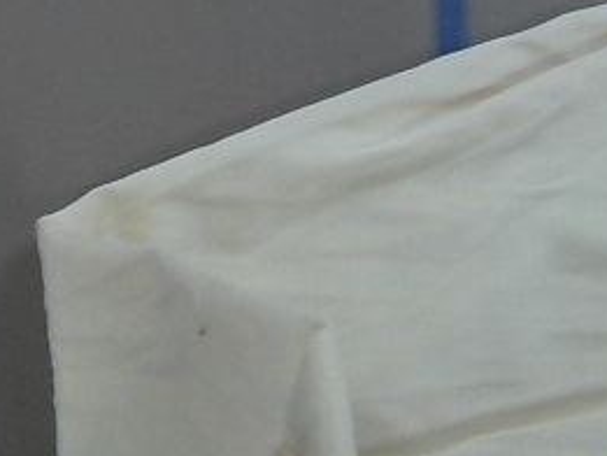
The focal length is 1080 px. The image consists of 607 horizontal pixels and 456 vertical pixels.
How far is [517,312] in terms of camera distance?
0.343 m

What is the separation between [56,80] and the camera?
1.085 ft

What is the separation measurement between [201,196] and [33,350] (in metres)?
0.068

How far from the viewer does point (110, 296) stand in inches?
11.30

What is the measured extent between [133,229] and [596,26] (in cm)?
16.5

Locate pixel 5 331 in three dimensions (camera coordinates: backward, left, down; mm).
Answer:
(-323, 89, 31)

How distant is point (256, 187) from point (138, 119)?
0.043m

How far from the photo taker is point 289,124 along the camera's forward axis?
334mm

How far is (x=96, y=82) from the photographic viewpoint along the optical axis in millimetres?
333

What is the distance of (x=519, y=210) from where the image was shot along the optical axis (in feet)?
1.131

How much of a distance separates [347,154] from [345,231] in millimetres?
24

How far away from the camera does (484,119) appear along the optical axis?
0.344 m

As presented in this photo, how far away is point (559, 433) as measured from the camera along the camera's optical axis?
345 mm

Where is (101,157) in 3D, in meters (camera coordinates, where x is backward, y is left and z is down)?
(-0.331, 0.062, -0.022)

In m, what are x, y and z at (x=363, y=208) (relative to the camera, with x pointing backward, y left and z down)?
(-0.335, -0.018, -0.006)

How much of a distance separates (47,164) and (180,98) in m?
0.046

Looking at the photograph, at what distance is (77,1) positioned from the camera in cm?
33.4

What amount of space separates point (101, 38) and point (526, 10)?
0.142 metres
